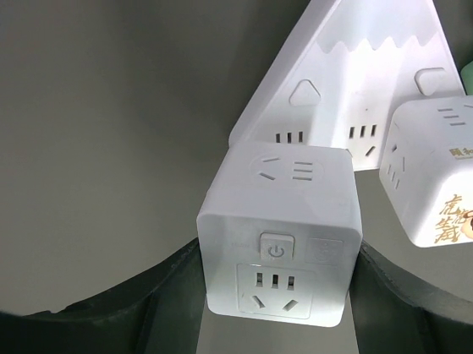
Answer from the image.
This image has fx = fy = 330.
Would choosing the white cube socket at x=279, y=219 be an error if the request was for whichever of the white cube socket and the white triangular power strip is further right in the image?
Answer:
yes
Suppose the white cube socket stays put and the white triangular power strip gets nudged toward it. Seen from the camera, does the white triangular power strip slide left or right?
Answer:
left
